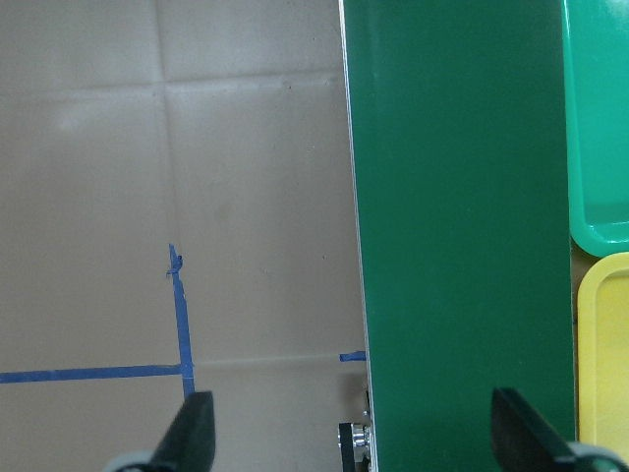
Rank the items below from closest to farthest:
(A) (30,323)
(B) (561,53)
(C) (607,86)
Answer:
(B) (561,53)
(C) (607,86)
(A) (30,323)

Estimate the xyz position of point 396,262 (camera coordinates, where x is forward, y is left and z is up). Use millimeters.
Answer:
(323, -54, -21)

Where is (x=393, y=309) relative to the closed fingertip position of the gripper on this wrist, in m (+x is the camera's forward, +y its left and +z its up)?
(0.167, -0.042, 0.005)

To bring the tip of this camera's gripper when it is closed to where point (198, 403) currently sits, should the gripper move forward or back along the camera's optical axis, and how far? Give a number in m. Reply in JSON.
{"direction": "back", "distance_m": 0.025}

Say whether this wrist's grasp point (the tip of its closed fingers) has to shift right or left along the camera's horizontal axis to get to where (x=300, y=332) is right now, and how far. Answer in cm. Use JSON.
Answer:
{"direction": "left", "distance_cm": 2.9}

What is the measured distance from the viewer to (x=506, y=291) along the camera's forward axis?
32.5 centimetres

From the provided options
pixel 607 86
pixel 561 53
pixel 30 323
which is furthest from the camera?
pixel 30 323

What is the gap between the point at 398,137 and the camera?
315 millimetres

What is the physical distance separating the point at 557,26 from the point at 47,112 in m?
0.41

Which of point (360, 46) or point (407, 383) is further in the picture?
point (407, 383)

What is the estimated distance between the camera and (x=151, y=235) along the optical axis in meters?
0.40

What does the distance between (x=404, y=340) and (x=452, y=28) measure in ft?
0.72

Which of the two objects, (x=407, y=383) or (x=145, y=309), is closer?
(x=407, y=383)

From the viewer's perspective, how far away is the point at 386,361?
12.99 inches

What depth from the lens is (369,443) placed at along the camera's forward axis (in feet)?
1.14

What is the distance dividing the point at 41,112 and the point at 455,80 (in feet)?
1.12

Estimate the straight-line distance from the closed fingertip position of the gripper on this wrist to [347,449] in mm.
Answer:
232

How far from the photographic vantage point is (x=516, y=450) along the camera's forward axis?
0.13 m

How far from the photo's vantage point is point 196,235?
15.61 inches

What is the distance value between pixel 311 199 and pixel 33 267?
0.25 m

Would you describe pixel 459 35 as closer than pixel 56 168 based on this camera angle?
Yes

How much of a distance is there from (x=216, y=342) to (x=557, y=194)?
11.82 inches

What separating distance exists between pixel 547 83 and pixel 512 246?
114mm

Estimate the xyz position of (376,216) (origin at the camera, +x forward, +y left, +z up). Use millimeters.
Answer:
(321, -40, 11)

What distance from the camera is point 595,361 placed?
37.4cm

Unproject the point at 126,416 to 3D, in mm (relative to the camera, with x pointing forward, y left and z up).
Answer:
(413, 177, -167)

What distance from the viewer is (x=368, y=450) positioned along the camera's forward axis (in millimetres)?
351
